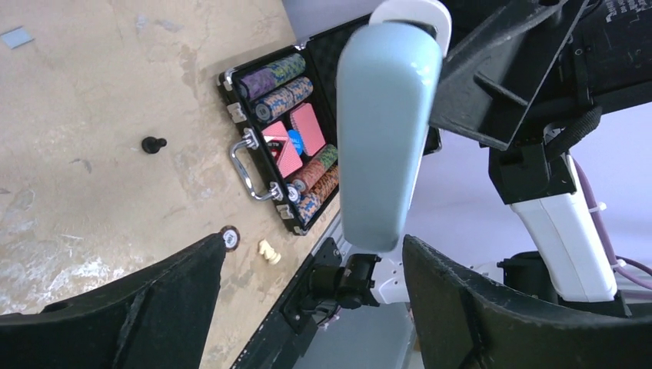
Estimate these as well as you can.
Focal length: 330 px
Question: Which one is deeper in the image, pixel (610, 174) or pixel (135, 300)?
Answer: pixel (610, 174)

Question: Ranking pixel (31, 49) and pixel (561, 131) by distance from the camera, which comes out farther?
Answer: pixel (31, 49)

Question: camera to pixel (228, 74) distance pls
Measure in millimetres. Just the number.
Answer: 472

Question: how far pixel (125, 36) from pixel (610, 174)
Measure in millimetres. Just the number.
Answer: 822

